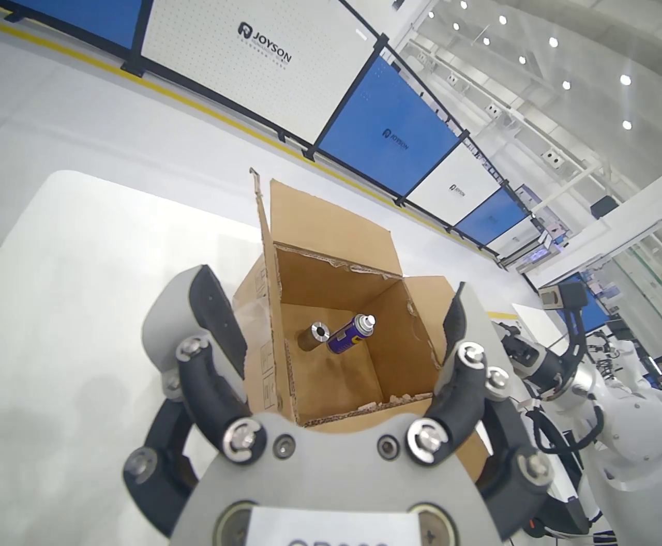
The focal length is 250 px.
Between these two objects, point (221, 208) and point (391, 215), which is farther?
point (391, 215)

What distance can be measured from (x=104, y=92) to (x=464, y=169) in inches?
134.81

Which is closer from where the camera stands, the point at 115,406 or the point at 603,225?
the point at 115,406

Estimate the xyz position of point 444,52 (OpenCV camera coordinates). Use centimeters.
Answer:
(214.5, -440.8, 466.0)

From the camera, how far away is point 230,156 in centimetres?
172.4

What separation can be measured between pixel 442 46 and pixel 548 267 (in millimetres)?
4924

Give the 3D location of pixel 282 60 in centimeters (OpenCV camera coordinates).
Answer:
(-40.3, -159.0, 176.9)

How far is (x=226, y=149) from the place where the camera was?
5.710ft

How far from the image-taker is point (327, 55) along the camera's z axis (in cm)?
180.9

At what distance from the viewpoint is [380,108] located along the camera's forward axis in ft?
7.30

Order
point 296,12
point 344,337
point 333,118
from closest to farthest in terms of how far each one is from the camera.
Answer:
1. point 344,337
2. point 296,12
3. point 333,118

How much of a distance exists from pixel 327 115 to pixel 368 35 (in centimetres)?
64.2

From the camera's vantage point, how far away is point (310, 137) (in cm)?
229.6

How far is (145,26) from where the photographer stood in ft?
4.66

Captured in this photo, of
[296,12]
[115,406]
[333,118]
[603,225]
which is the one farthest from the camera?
[603,225]

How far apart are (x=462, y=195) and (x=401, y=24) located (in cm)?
297.9

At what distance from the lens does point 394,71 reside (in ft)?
6.58

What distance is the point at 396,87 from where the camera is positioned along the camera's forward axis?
6.936ft

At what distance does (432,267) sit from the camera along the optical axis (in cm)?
276.4

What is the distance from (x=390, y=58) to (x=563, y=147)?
4907 mm

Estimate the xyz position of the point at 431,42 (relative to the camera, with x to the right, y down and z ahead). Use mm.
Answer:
(1847, -4520, 4550)

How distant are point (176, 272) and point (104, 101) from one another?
1.70 m

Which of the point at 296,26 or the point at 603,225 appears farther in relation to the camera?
the point at 603,225
